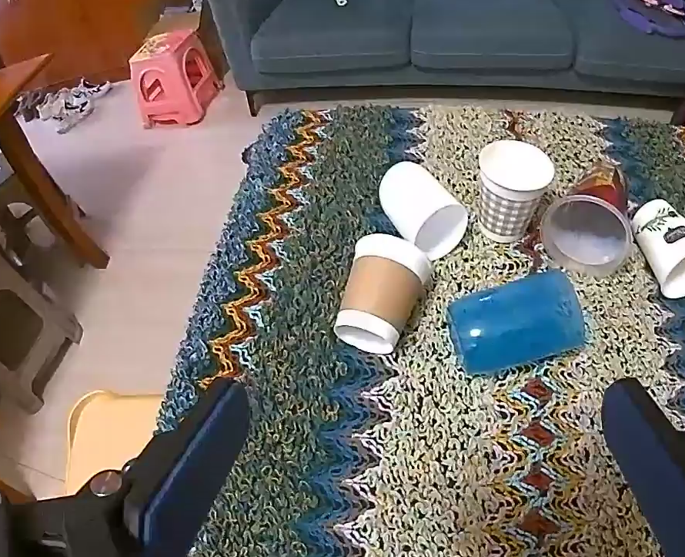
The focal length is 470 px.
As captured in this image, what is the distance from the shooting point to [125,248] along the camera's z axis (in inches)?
58.77

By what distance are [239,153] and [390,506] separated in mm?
1565

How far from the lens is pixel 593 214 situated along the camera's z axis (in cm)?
42.4

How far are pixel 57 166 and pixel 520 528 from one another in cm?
229.9

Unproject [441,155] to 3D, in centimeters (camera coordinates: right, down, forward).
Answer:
(11.7, -14.8, 54.8)

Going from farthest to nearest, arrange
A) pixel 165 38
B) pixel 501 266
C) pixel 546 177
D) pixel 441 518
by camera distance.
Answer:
pixel 165 38 > pixel 501 266 > pixel 546 177 > pixel 441 518

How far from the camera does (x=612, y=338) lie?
371 mm

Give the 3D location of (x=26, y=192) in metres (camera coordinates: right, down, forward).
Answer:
(-0.936, -0.229, 1.142)

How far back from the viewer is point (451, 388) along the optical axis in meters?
0.373

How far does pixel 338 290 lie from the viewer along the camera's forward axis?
447 mm

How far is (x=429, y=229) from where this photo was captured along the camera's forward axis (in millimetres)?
425

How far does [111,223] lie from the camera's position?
1.579 m

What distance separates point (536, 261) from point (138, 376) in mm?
1112

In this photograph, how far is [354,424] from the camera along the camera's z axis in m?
0.369

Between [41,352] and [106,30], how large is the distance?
1792 mm

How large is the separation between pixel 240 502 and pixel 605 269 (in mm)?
384

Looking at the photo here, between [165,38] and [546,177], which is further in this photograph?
[165,38]

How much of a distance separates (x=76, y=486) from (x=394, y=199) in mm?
610

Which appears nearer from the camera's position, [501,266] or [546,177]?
[546,177]

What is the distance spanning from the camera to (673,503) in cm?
6.4

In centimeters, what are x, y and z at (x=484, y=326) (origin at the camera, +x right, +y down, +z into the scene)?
(10.6, 3.7, 34.5)

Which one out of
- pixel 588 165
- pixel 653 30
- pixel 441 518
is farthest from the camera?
pixel 653 30

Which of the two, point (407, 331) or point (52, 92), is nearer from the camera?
point (407, 331)
